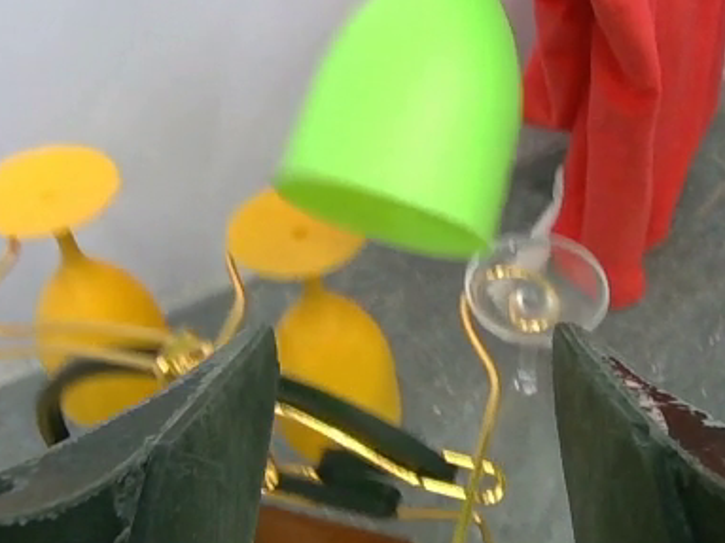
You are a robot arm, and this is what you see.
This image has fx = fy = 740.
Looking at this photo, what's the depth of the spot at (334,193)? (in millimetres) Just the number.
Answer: 262
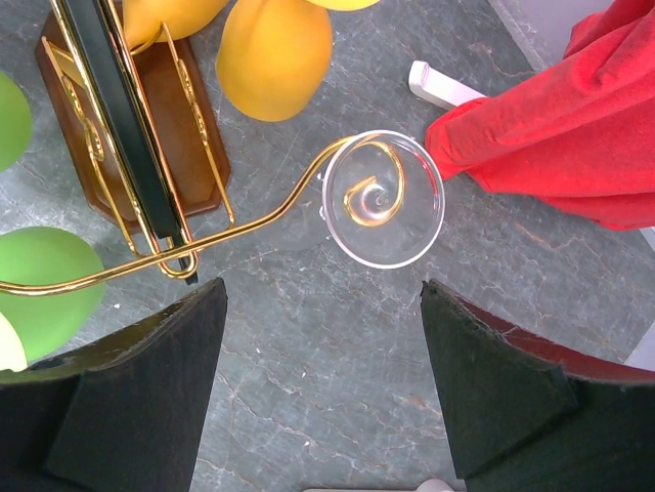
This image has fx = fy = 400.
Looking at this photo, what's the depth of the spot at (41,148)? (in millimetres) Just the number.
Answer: 371
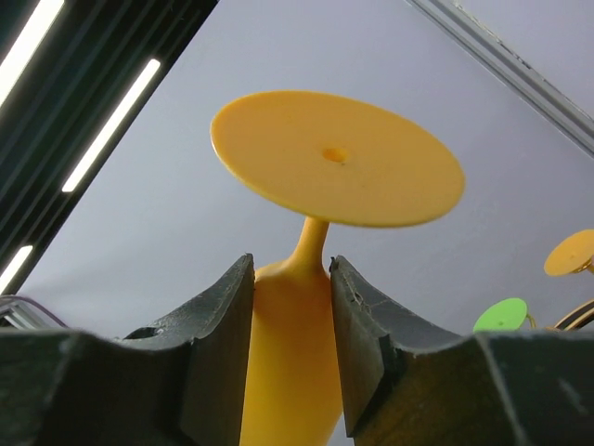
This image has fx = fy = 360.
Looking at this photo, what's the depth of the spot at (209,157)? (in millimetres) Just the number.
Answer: 707
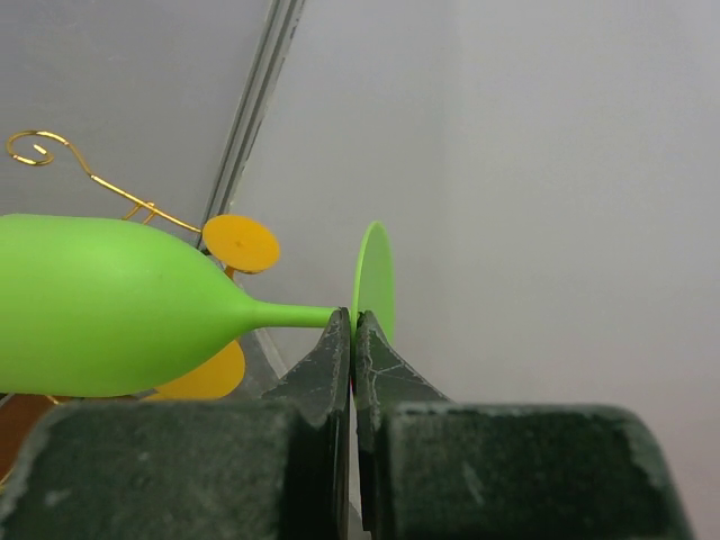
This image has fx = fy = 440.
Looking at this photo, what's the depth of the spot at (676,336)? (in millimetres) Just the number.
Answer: 322
